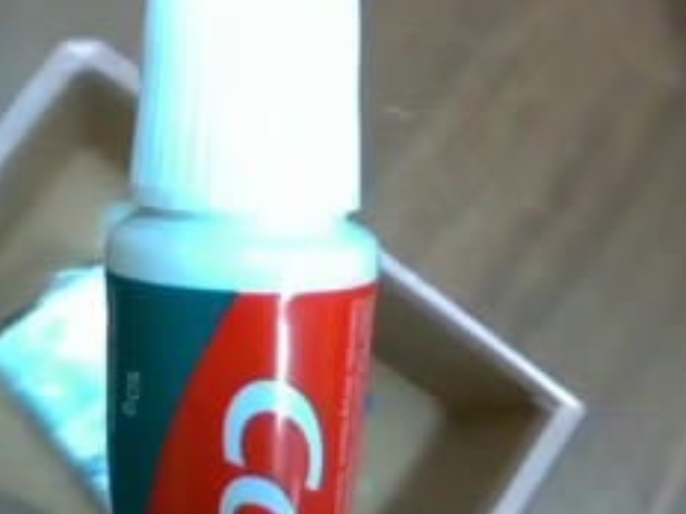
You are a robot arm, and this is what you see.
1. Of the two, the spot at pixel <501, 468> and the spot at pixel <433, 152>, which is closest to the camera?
spot at pixel <501, 468>
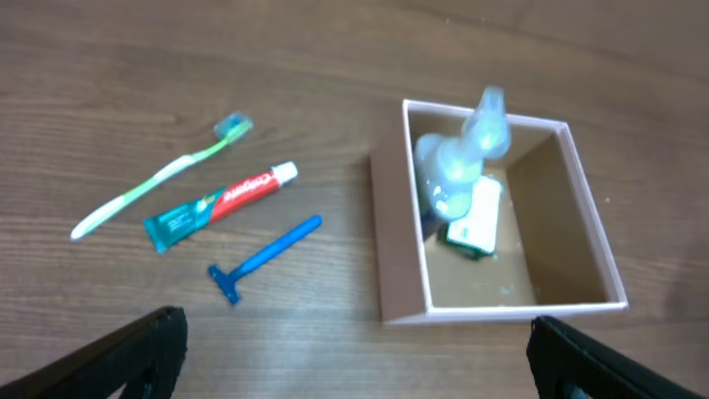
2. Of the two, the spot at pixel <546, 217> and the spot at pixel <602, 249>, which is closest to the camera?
spot at pixel <602, 249>
